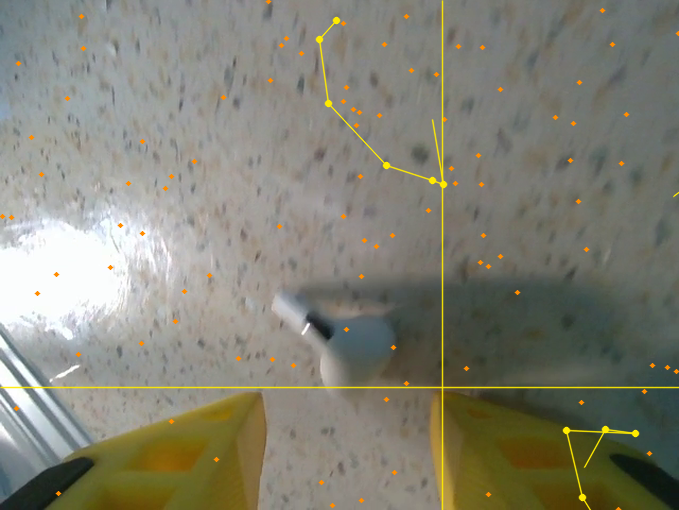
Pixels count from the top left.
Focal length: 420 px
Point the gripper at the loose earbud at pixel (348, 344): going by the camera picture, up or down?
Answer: Up.
